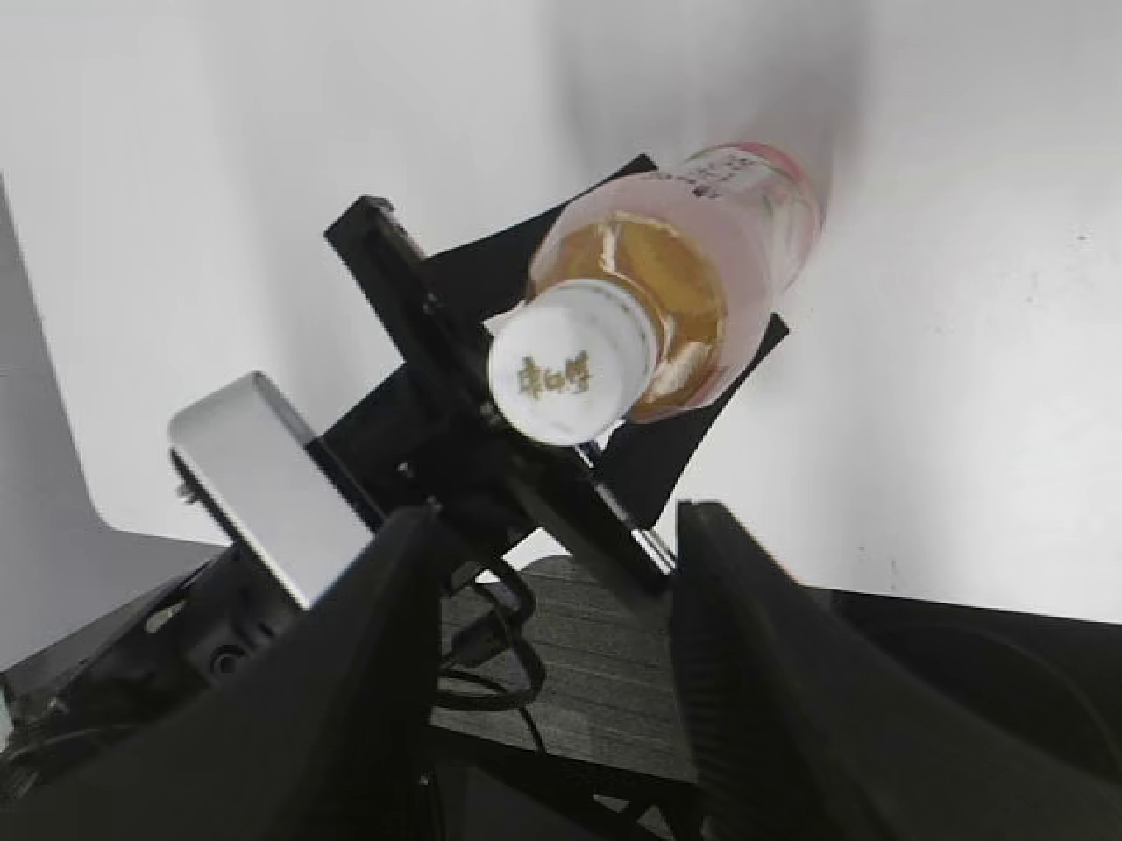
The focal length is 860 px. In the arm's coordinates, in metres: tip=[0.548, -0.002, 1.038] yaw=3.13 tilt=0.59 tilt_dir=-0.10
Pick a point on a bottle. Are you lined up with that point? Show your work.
Bottle: pixel (660, 272)
Going straight down, the gripper lands at: (929, 241)
Gap right in the picture: about -0.026 m
Gap up in the picture: about 0.022 m (as if seen from straight overhead; perspective puts the point's pixel below the landing spot)
Picture right, in the arm's axes = (cos(yaw), sin(yaw)) = (cos(3.13), sin(3.13)) = (-1.000, 0.012)
Picture up, in the arm's axes = (-sin(yaw), cos(yaw)) = (-0.012, -1.000)
Move = gap right * picture right + gap up * picture up = -0.026 * (-1.000, 0.012) + 0.022 * (-0.012, -1.000) = (0.026, -0.022) m
Goal = tip + move = (0.548, -0.002) + (0.026, -0.022) = (0.574, -0.024) m
Length of the move = sqrt(0.026^2 + (-0.022)^2) = 0.034 m
Lined up (within 0.02 m)? 0.034 >= 0.02, so no
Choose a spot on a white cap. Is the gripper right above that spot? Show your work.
White cap: pixel (570, 367)
Going straight down, the gripper lands at: (929, 241)
Gap right in the picture: about -0.023 m
Gap up in the picture: about 0.014 m (as if seen from straight overhead; perspective puts the point's pixel below the landing spot)
Picture right, in the arm's axes = (cos(yaw), sin(yaw)) = (cos(3.13), sin(3.13)) = (-1.000, 0.012)
Picture up, in the arm's axes = (-sin(yaw), cos(yaw)) = (-0.012, -1.000)
Move = gap right * picture right + gap up * picture up = -0.023 * (-1.000, 0.012) + 0.014 * (-0.012, -1.000) = (0.023, -0.014) m
Goal = tip + move = (0.548, -0.002) + (0.023, -0.014) = (0.571, -0.016) m
Length of the move = sqrt(0.023^2 + (-0.014)^2) = 0.027 m
Lined up (within 0.02 m)? 0.027 >= 0.02, so no
